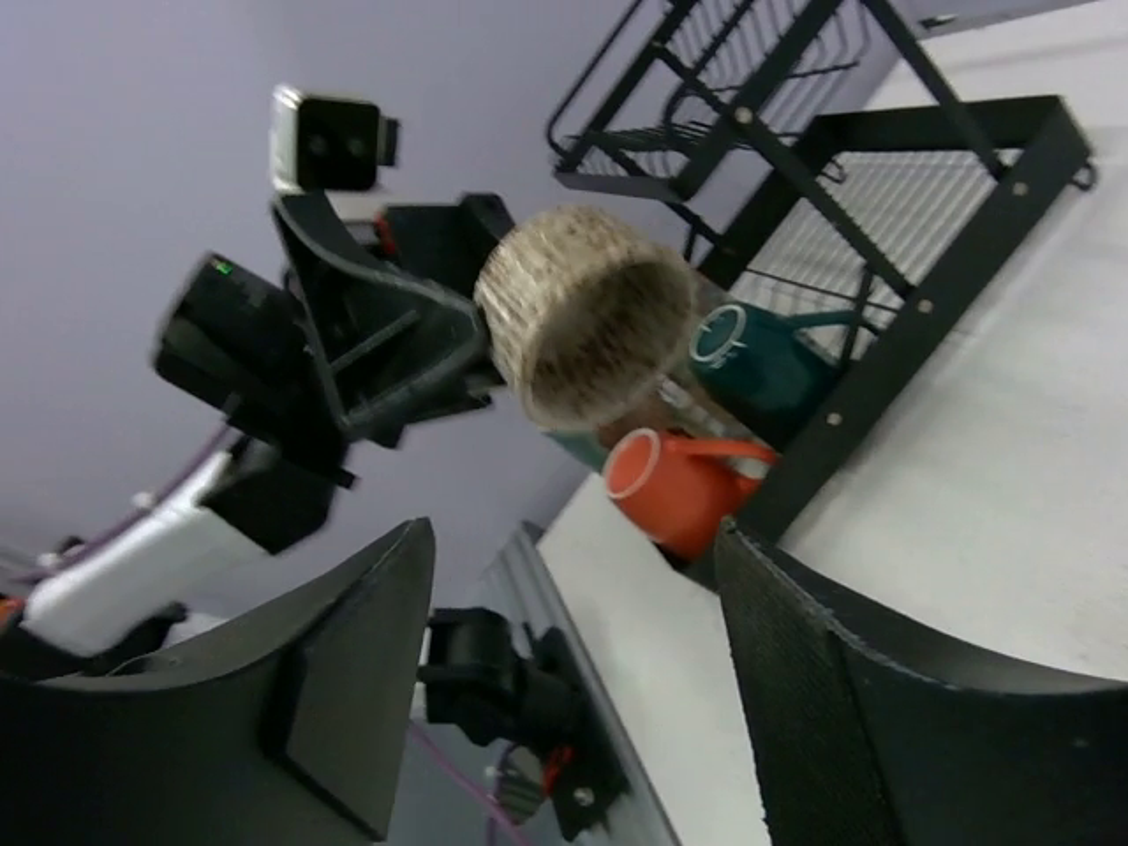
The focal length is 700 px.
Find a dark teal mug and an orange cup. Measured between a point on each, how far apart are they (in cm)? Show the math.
Dark teal mug: at (753, 360), depth: about 45.5 cm
Orange cup: at (667, 480), depth: about 47.7 cm
Difference in the image plane: about 9.7 cm
Depth difference = 47.7 - 45.5 = 2.2 cm
Straight-line distance = sqrt(difference in the image plane^2 + depth difference^2) = sqrt(9.7^2 + 2.2^2) = 9.9 cm
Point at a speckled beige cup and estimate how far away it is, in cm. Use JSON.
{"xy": [577, 289], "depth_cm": 19.5}
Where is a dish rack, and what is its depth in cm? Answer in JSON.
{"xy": [887, 215], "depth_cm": 60.8}
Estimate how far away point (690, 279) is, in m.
0.218
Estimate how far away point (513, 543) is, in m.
0.848
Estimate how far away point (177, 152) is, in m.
0.625
